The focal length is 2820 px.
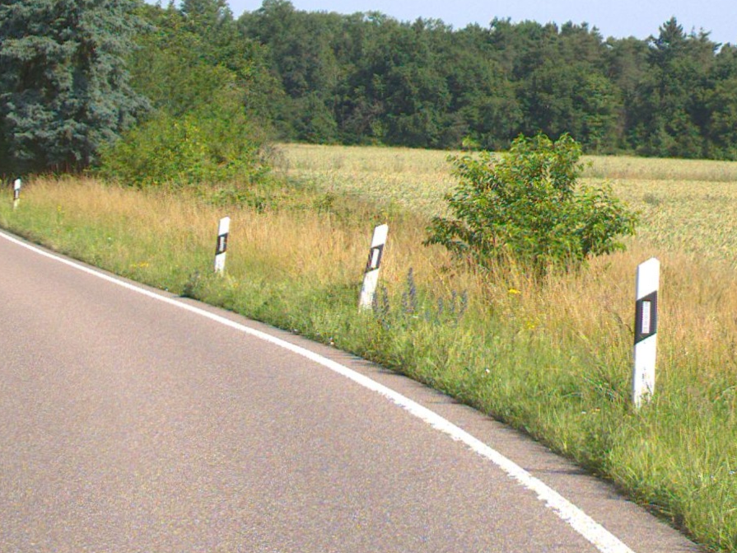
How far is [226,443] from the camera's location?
1527cm

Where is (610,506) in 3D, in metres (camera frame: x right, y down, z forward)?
(1.06, 1.00, 12.35)

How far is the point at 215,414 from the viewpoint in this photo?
16.9 meters

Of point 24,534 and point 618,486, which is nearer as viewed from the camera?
point 24,534

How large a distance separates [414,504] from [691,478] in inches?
48.6

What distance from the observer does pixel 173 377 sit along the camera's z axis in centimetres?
1988

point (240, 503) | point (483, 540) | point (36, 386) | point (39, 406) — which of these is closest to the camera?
point (483, 540)

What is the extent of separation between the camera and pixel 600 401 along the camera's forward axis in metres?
15.5

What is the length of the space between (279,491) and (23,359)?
8832 mm

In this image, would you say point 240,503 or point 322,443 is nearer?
point 240,503

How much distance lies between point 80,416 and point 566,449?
3486 mm

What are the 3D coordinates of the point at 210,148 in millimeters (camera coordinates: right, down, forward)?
(-3946, -3163, 70663)

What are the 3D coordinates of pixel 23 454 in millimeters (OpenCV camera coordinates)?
(-1808, 923, 14893)

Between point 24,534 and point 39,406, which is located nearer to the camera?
point 24,534

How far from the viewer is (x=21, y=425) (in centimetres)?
1624

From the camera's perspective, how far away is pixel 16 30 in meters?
79.1

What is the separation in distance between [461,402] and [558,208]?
1173 centimetres

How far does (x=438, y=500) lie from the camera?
1266cm

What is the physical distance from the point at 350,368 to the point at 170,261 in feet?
62.6

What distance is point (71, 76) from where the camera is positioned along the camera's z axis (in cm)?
7877

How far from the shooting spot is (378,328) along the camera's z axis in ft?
76.8

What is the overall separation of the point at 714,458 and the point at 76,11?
65978mm

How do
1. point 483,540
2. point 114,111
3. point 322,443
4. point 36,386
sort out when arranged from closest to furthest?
point 483,540, point 322,443, point 36,386, point 114,111
